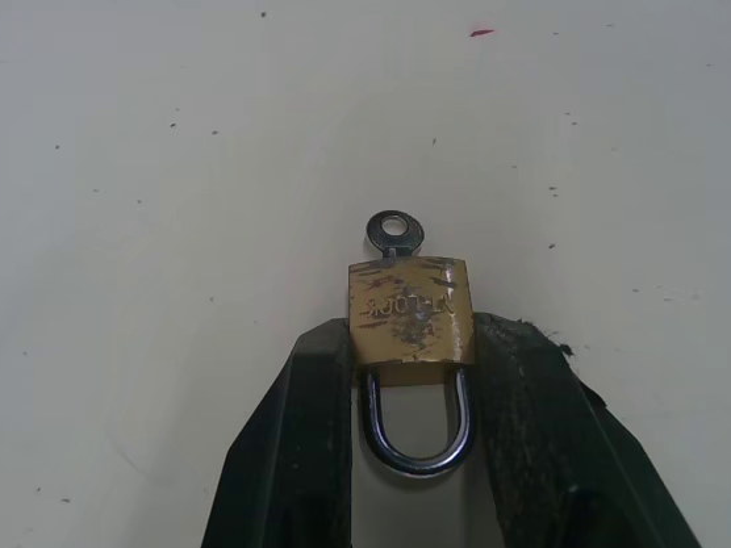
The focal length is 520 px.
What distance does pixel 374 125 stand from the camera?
0.130 metres

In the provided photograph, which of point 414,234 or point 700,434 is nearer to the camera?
point 700,434

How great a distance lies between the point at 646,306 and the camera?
100 mm

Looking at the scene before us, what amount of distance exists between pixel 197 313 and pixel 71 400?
0.029m

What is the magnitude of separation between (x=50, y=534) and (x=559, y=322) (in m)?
0.099

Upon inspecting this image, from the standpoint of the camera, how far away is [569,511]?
59 millimetres

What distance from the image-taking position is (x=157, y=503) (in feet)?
0.292

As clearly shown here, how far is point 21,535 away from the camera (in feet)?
0.291

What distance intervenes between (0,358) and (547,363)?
10.7 centimetres

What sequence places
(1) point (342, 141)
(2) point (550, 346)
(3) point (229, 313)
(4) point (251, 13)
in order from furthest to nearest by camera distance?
1. (4) point (251, 13)
2. (1) point (342, 141)
3. (3) point (229, 313)
4. (2) point (550, 346)

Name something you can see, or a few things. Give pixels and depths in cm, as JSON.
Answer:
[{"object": "brass padlock", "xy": [410, 313], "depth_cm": 9.4}]

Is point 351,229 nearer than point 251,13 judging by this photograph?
Yes

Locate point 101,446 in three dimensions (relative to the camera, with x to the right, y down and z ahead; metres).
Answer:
(-0.049, 0.032, 0.095)

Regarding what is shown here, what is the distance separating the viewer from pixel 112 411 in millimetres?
98

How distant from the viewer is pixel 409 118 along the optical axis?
0.130 metres

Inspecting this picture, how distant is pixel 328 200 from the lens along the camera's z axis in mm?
119

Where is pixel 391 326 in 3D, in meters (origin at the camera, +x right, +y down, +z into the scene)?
(0.005, 0.010, 0.093)
